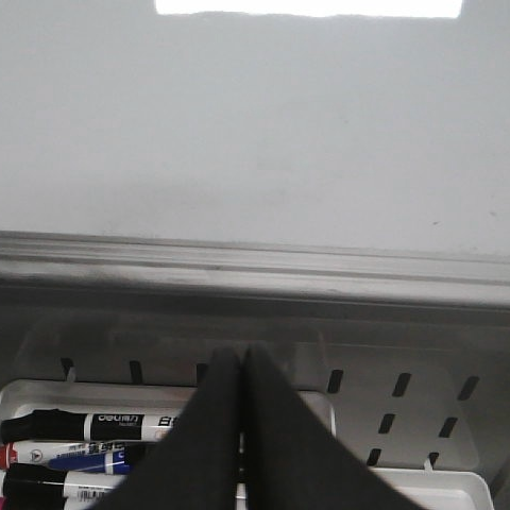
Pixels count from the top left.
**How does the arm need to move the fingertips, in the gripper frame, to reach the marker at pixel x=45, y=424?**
left: 114 mm; down: 134 mm; forward: 152 mm

